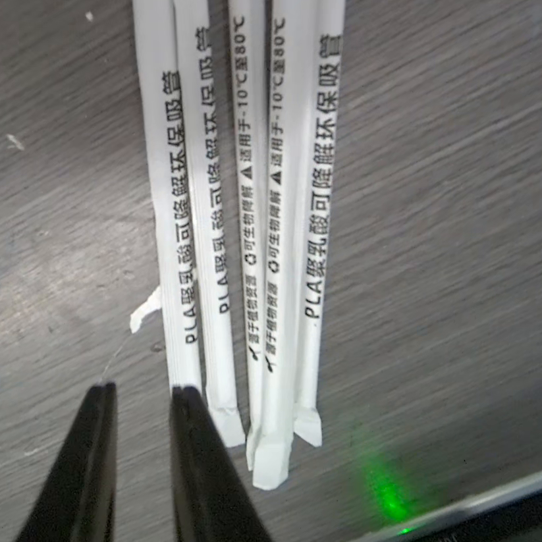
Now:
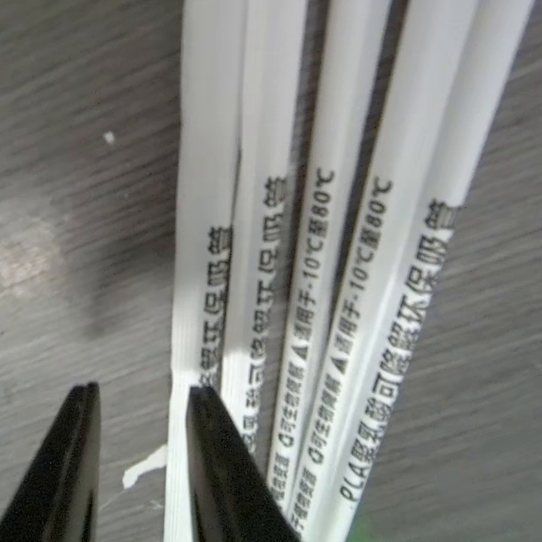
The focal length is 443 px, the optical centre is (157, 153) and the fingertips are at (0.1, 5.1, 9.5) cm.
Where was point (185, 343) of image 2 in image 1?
[159, 177]
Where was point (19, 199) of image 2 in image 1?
[30, 71]
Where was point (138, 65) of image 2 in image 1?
out of view
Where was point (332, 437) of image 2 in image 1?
[283, 247]
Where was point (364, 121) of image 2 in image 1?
out of view
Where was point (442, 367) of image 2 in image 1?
[366, 191]
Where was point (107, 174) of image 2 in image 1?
[91, 45]
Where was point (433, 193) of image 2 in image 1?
[321, 31]
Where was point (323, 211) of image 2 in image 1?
[242, 49]
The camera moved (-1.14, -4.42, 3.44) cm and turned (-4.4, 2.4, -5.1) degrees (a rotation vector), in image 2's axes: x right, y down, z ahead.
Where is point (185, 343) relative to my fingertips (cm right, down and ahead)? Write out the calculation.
Match in image 1: (159, 177)
Lens distortion: small
Without the rotation = (159, 177) rotated by (4.4, -2.4, 5.1) degrees = (140, 142)
Shift in y = 142 − 343 = -201 px
Pixels from centre = 142 − 153 = -11 px
Depth = (focal length × move down − pixels from centre × move ahead) / shift = (443 × (-4.42) − (-11) × 3.44) / (-201) = (-1958.06 − (-37.84)) / (-201) = -1920.22 / (-201) = 9.6 cm
Right of the camera ≈ 0.6 cm
Down from the camera ≈ 3.8 cm
Offset = (right, down, depth) − fingertips = (0.6, 3.8, 9.6) − (0.1, 5.1, 9.5) = (0.5, -1.3, 0.1) cm
Would the fingertips close on that exact spot? maybe
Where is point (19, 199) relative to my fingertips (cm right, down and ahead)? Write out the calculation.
Match in image 1: (30, 71)
Lens distortion: small
Without the rotation = (30, 71) rotated by (4.4, -2.4, 5.1) degrees = (17, 22)
Shift in y = 22 − 199 = -177 px
Pixels from centre = 22 − 153 = -131 px
Depth = (focal length × move down − pixels from centre × move ahead) / shift = (443 × (-4.42) − (-131) × 3.44) / (-177) = (-1958.06 − (-450.64)) / (-177) = -1507.42 / (-177) = 8.5 cm
Right of the camera = (x − centre x) × depth / focal length = (19 − 157) × 8.5 / 443 = -2.6 cm
Down from the camera = (y − centre y) × depth / focal length = (199 − 153) × 8.5 / 443 = 0.9 cm
Offset = (right, down, depth) − fingertips = (-2.6, 0.9, 8.5) − (0.1, 5.1, 9.5) = (-2.7, -4.2, -1.0) cm
Would the fingertips close on that exact spot? no
